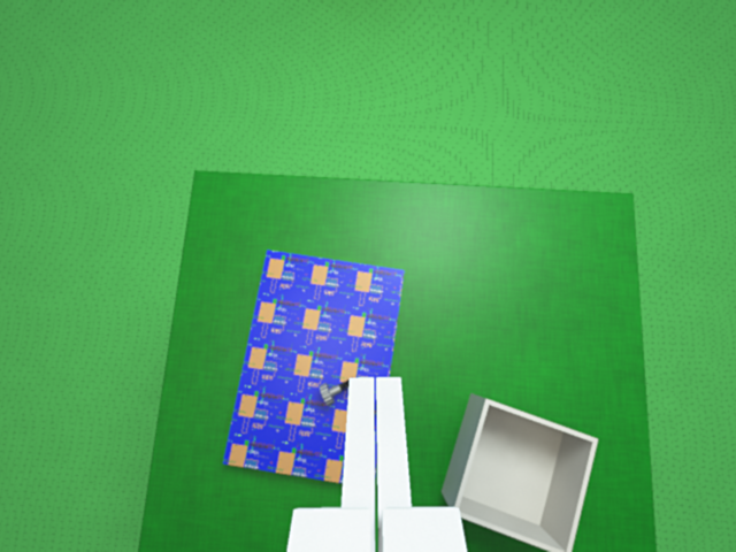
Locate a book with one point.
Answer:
[305,352]

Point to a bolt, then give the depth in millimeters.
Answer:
(332, 391), 441 millimeters

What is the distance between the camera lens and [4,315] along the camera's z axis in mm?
1155

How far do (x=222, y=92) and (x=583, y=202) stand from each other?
114.2cm

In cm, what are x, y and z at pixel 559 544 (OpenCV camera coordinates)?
(18.0, 25.3, 39.2)

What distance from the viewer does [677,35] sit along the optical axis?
1.294 m

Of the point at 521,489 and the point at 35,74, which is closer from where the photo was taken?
the point at 521,489

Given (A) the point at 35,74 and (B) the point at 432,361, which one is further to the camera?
(A) the point at 35,74

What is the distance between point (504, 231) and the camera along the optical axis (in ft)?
1.653

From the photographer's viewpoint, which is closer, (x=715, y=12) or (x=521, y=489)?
(x=521, y=489)

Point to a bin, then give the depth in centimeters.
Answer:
[519,474], 44.9 centimeters

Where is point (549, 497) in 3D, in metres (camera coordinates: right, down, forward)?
(0.191, 0.233, 0.439)

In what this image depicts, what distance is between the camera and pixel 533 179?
120.9cm

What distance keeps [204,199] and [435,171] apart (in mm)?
833

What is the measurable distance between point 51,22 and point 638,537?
6.224ft

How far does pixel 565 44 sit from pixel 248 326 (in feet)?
4.428

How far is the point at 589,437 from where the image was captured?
1.299ft

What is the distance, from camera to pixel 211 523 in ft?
1.466

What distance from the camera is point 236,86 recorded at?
128.0 cm

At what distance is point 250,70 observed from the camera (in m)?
1.290
